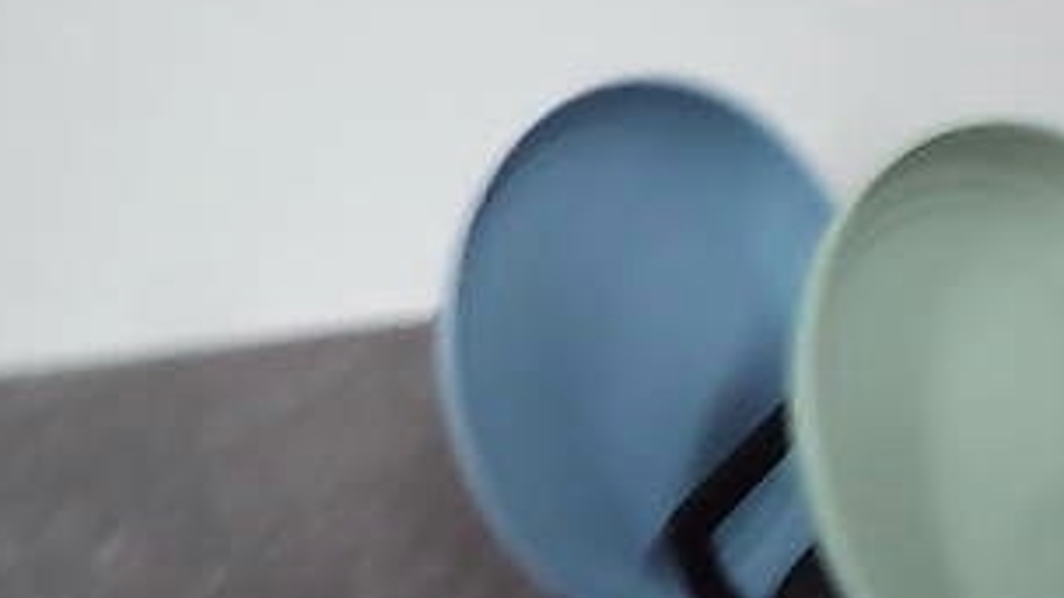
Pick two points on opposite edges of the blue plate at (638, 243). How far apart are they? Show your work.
Physical size ≈ 18.5 cm
Edges: (538, 581), (696, 91)
Size in the image = √((696 − 538)² + (581 − 91)²) = 515 px
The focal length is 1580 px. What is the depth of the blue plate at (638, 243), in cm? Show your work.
Depth = focal length × physical size ÷ size in the image = 1580 × 18.5 ÷ 515 = 56.8 cm
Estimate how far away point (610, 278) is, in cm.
56.4
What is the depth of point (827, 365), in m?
0.435
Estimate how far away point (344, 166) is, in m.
0.870
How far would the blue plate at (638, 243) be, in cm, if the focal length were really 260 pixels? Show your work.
Depth = focal length × physical size ÷ size in the image = 260 × 18.5 ÷ 515 = 9.3 cm
